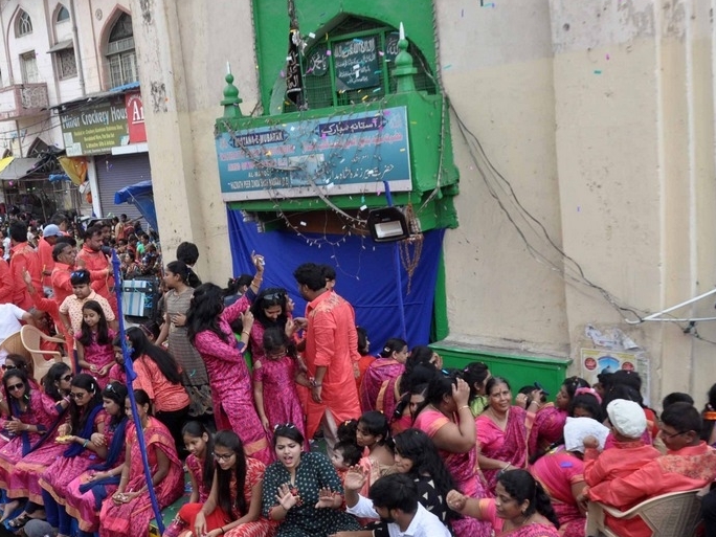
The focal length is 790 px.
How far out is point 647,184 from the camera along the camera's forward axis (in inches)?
254

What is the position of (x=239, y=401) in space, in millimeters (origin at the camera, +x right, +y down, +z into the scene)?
(-820, 918, 5390)

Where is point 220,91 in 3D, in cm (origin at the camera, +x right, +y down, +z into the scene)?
(-171, -219, 974)

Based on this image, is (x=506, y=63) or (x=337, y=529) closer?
(x=337, y=529)

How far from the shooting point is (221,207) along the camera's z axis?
9908 mm

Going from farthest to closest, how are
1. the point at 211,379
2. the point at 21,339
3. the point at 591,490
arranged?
the point at 21,339 > the point at 211,379 > the point at 591,490

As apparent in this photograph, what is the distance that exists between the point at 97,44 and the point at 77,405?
57.4ft

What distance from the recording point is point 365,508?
4245 millimetres

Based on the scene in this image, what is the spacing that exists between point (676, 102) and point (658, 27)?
0.58m

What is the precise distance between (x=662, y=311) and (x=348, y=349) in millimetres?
2634

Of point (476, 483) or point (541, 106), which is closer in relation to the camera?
point (476, 483)

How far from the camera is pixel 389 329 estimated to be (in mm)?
8561

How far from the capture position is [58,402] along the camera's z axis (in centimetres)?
639

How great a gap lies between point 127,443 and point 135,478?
0.84 feet

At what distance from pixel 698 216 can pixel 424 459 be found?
12.4 ft

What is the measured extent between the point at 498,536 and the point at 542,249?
13.3 feet

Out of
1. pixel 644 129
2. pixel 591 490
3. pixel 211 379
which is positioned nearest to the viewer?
pixel 591 490

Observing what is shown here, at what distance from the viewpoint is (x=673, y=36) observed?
6.30 m

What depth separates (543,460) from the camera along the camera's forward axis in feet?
14.5

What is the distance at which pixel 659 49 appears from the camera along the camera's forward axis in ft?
20.8

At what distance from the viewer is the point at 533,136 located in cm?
730

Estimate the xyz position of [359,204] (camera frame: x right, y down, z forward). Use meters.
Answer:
(0.01, -0.61, 7.60)
